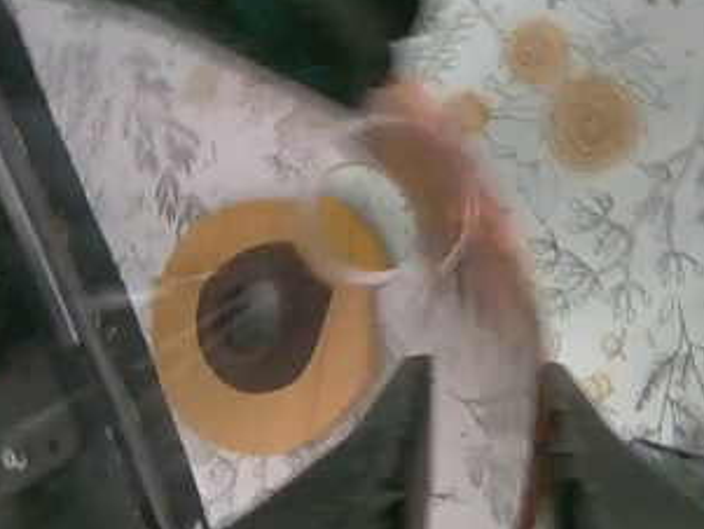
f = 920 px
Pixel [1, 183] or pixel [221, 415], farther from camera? Pixel [1, 183].
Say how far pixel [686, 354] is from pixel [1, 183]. 358 mm.
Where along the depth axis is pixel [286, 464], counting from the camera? 408 mm.
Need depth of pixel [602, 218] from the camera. 357 mm.
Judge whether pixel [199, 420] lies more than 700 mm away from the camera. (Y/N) N.
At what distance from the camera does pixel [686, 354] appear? 336 mm.
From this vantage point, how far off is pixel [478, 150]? 386 mm.
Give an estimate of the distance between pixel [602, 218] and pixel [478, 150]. 62 mm.
